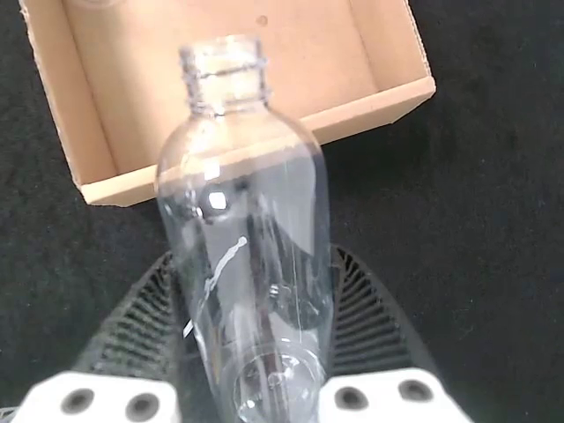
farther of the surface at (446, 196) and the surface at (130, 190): the surface at (446, 196)
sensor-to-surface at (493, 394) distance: 0.22 meters
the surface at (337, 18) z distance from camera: 0.22 meters
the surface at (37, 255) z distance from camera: 0.21 meters
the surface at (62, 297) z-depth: 0.21 meters
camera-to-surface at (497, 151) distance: 0.22 meters
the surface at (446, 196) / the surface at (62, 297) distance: 0.21 meters
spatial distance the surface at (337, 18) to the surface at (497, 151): 0.12 meters
